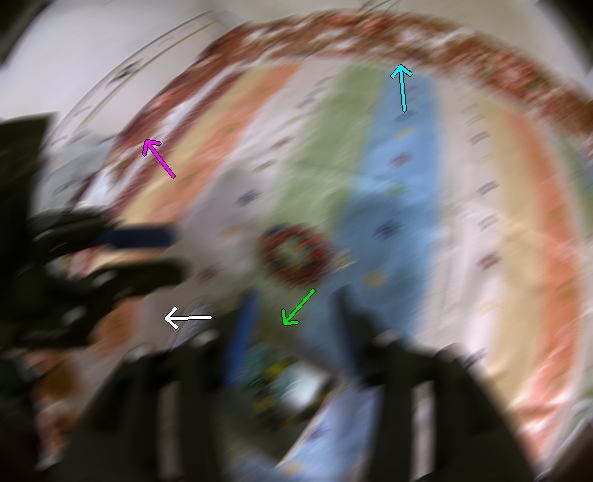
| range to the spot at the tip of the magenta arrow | 48.9 cm |
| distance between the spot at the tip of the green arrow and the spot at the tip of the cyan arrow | 62.4 cm |
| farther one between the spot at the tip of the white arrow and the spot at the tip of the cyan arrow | the spot at the tip of the cyan arrow |
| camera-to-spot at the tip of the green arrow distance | 23.0 cm |
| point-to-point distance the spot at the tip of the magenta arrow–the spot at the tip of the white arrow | 51.0 cm |
